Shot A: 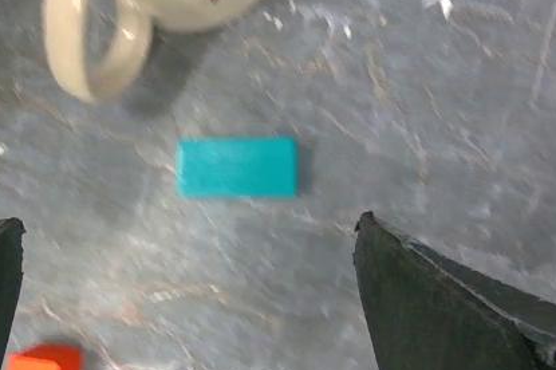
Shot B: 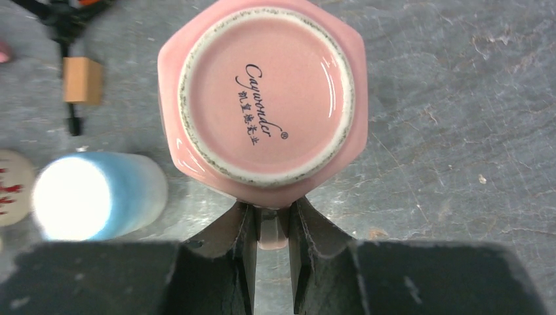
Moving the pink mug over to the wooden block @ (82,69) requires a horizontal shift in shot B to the left.
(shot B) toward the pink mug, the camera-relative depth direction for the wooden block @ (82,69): closer
